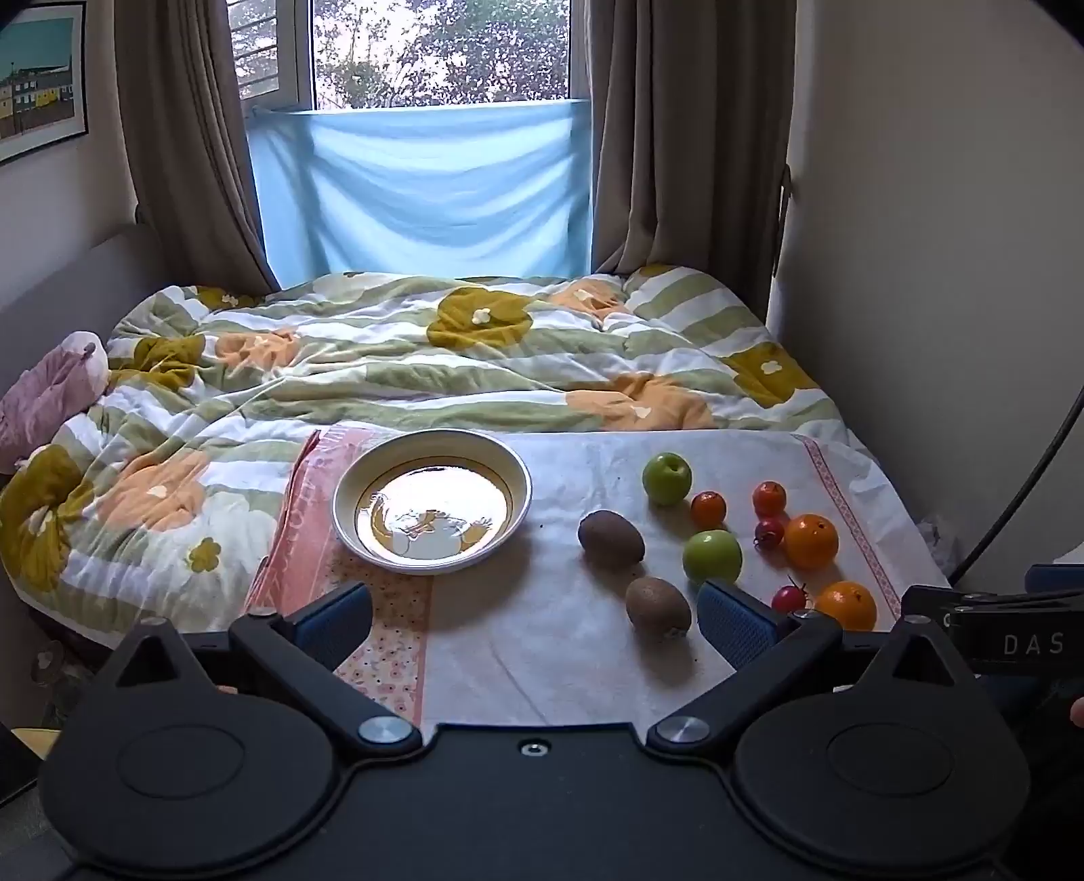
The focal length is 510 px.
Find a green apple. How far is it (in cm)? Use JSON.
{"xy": [668, 475], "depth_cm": 49.9}
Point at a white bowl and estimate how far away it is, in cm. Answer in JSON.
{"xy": [427, 503], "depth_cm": 51.7}
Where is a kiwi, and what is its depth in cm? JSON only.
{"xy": [656, 607], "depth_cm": 39.0}
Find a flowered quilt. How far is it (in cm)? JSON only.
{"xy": [148, 509], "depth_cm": 74.4}
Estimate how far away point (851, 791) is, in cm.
4.3
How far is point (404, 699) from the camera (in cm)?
36.0
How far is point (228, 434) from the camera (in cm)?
94.3
